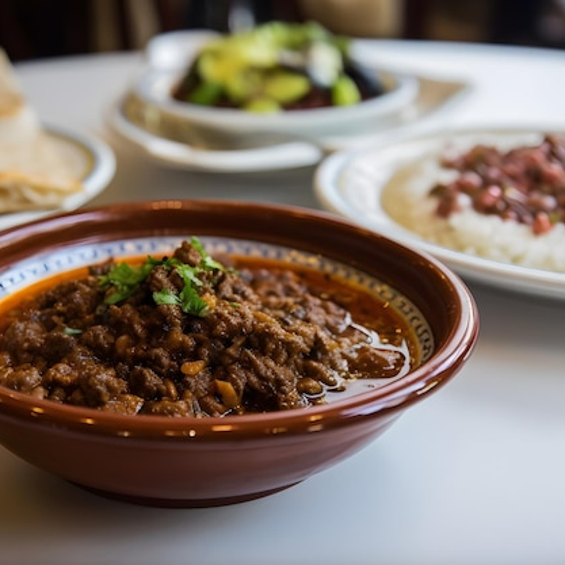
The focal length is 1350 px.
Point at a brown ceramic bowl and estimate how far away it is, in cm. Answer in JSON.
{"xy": [182, 441], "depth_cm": 38.3}
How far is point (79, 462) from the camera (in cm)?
40.1
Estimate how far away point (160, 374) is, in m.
0.435
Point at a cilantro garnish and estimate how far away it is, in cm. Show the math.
Pixel: (138, 274)
Edge pixels: (100, 283), (224, 270)
Size in pixels = √((224 − 100)² + (283 − 270)²) = 125 px
Real size ≈ 4.2 cm
Distance = focal length × real size ÷ size in pixels = 1350 × 4.2 ÷ 125 = 45.4 cm
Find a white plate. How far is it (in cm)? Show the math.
Pixel: (255, 148)
Edge pixels: (111, 129), (466, 88)
Size in pixels = √((466 − 111)² + (129 − 88)²) = 357 px
Real size ≈ 20.0 cm
Distance = focal length × real size ÷ size in pixels = 1350 × 20.0 ÷ 357 = 75.6 cm
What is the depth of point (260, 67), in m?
0.838
